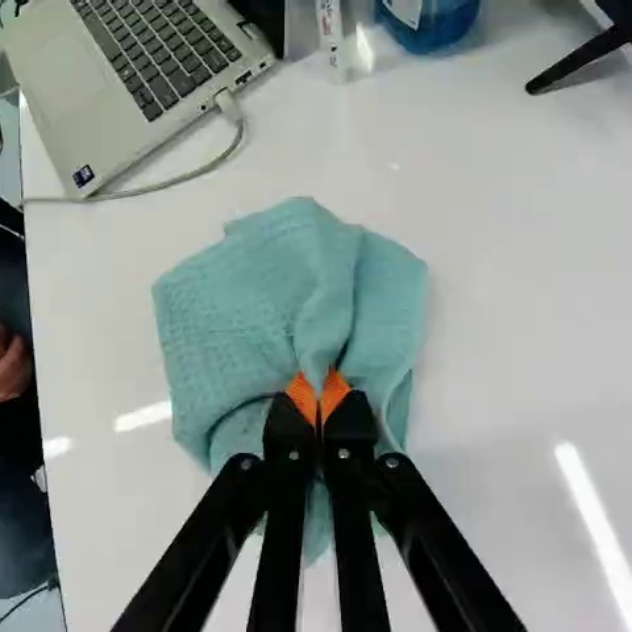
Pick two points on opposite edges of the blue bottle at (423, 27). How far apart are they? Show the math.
Real size ≈ 6.9 cm
Edge pixels: (385, 27), (472, 27)
Size in the image = 472 - 385 = 87 px
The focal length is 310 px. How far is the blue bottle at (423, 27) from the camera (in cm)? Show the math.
Depth = focal length * real size / size in the image = 310 * 6.9 / 87 = 24.6 cm
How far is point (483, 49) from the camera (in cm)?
25.1
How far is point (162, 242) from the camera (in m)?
0.258
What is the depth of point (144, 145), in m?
0.270
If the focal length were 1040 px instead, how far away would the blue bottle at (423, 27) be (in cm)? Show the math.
Depth = focal length * real size / size in the image = 1040 * 6.9 / 87 = 82.5 cm
